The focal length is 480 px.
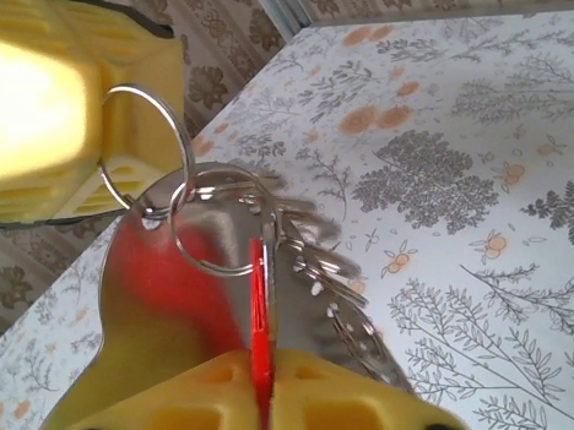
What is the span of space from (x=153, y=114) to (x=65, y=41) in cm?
2.0

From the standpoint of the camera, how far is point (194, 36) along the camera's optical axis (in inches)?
28.13

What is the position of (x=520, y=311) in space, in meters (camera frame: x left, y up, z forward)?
(-0.127, -0.052, 0.270)

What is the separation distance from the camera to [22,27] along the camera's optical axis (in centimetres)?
8.4

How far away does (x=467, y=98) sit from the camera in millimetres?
407

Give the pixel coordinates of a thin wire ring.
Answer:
(187, 152)

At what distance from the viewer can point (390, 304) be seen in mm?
319

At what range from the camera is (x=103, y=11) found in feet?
0.38

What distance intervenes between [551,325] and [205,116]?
2.006 ft

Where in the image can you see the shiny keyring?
[137, 277]

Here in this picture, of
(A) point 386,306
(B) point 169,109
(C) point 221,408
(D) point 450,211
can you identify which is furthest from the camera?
(D) point 450,211

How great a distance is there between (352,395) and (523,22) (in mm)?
456

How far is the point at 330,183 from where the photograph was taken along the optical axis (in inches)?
17.23

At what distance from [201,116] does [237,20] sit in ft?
0.54

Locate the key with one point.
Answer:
[255, 288]

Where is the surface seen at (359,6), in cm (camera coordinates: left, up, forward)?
(-10.3, 29.5, 66.8)

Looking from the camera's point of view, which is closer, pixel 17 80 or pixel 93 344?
pixel 17 80

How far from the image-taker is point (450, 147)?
1.251 feet

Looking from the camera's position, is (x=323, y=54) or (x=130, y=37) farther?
(x=323, y=54)

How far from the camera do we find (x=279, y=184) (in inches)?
19.03
